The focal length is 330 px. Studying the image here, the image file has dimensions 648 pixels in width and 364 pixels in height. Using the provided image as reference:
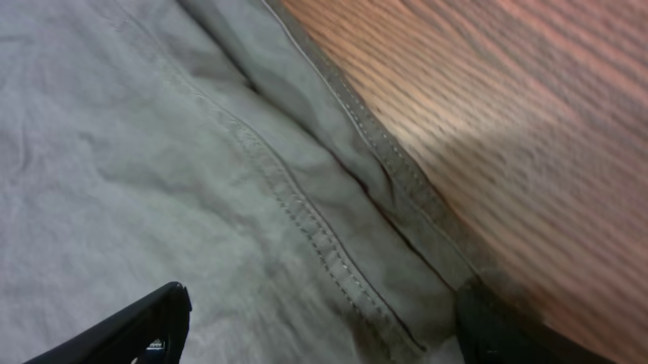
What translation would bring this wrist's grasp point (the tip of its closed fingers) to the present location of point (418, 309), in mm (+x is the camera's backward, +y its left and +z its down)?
(-33, -38, 16)

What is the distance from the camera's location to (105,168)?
0.615 feet

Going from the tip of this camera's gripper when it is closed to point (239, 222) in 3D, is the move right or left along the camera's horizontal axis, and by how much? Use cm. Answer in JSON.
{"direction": "left", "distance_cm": 3.9}

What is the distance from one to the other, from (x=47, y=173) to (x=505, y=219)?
255 mm

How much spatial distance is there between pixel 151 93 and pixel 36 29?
0.362 feet

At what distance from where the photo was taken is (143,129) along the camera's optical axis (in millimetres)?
180

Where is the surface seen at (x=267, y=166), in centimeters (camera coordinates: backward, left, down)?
(-15.2, 2.5, -0.7)

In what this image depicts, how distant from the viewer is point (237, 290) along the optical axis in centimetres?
15.6

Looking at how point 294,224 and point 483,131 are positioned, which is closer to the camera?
point 483,131

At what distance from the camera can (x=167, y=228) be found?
17.2 cm

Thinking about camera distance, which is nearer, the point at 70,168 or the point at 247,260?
the point at 247,260

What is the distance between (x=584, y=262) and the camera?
4.40 inches

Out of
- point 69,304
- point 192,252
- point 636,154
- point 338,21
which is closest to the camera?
point 636,154

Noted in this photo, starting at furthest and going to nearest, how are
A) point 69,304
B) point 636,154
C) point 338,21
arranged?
point 69,304 > point 338,21 > point 636,154

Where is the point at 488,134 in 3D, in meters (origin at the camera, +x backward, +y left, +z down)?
(-0.123, -0.063, -0.017)

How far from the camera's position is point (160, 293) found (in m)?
0.082

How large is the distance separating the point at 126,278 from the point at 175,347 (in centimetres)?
11.6

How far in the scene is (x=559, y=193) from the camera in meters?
0.115

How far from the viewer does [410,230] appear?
131 millimetres

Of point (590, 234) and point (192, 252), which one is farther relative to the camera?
point (192, 252)

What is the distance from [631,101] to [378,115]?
0.085 meters

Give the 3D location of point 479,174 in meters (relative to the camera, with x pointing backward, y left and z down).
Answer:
(-0.124, -0.060, -0.002)

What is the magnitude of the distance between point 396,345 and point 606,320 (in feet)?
0.236

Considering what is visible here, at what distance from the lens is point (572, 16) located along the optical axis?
115mm

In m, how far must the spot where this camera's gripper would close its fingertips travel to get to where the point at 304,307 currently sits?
0.055

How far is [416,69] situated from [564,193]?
71mm

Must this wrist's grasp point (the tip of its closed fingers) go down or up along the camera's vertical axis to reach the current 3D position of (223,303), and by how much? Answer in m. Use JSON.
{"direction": "down", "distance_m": 0.025}
